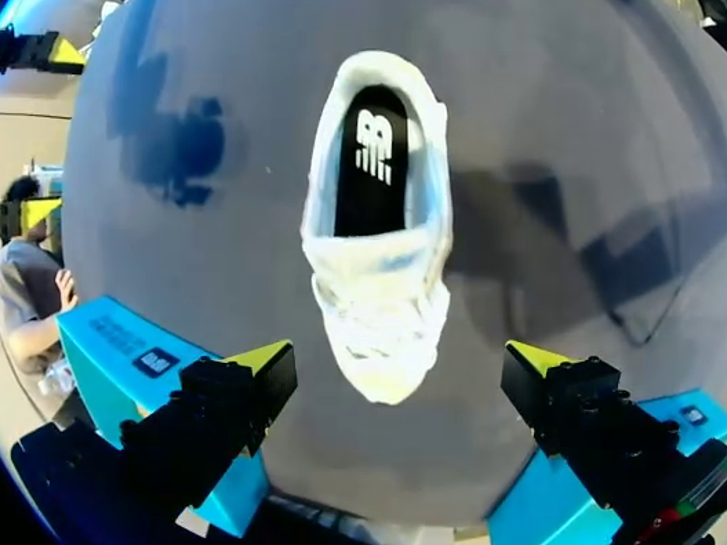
the white sneaker est. width: 3.4 inches.
the white sneaker camera range: 9.2 inches.
